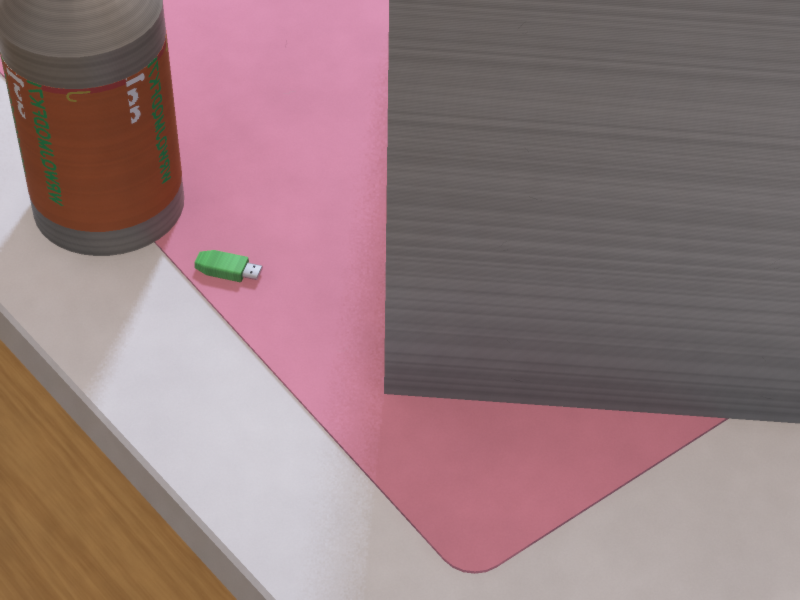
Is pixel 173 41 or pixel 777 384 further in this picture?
pixel 173 41

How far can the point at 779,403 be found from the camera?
0.66 m

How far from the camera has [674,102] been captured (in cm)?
54.9

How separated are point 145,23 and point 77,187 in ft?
0.27

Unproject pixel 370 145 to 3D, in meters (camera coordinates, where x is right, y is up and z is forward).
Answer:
(-0.014, 0.074, 0.778)

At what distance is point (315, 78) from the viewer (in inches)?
31.96

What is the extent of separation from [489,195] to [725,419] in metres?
0.15

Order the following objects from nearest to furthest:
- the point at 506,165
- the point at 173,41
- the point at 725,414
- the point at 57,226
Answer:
the point at 506,165
the point at 725,414
the point at 57,226
the point at 173,41

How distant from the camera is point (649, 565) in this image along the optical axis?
0.62m

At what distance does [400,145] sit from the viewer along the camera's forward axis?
0.57 meters

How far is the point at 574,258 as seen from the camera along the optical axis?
0.61 metres

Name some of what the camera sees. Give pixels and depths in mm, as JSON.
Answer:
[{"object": "plug", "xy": [226, 266], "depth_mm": 712}]

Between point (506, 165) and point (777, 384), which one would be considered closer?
point (506, 165)

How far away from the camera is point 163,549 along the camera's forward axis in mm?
1697

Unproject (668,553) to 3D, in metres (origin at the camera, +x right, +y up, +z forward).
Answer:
(0.102, -0.097, 0.622)

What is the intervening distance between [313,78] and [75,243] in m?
0.16

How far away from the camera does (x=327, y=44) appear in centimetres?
83.1

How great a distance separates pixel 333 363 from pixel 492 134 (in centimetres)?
15.6
